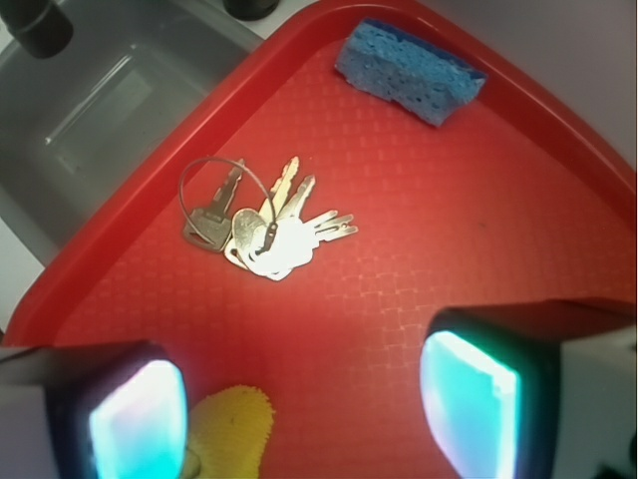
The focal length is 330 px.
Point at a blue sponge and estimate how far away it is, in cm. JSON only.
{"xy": [409, 70], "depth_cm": 14.8}
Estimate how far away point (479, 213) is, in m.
0.158
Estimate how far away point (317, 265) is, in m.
0.154
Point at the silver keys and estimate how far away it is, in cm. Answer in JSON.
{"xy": [261, 226], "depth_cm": 15.3}
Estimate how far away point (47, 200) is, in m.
0.202
